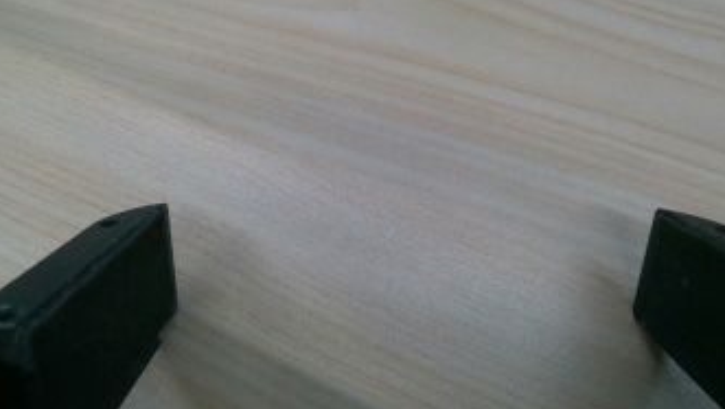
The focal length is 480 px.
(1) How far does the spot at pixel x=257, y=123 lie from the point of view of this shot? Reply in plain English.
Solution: In camera coordinates, the spot at pixel x=257, y=123 has a depth of 155 mm.
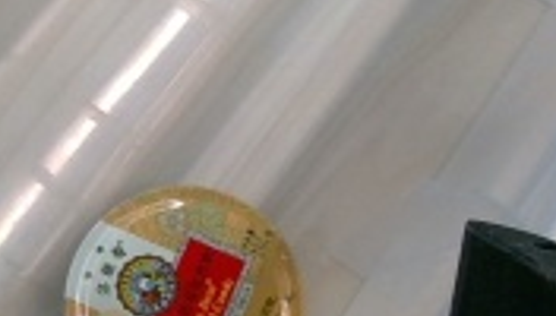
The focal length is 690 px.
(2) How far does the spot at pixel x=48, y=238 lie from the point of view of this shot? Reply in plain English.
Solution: In camera coordinates, the spot at pixel x=48, y=238 has a depth of 220 mm.
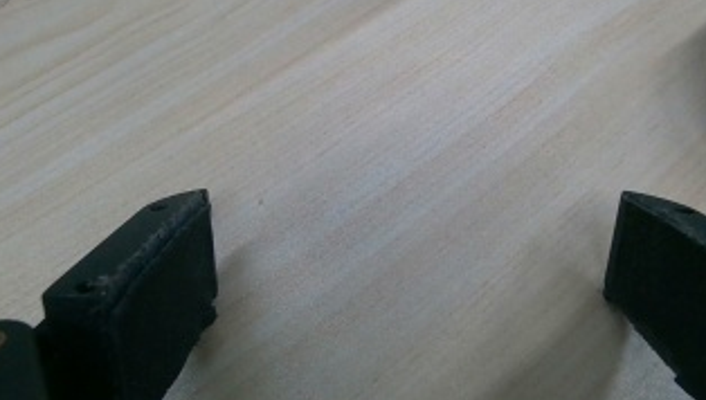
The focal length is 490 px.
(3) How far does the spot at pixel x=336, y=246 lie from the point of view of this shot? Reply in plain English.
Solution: In camera coordinates, the spot at pixel x=336, y=246 has a depth of 108 mm.
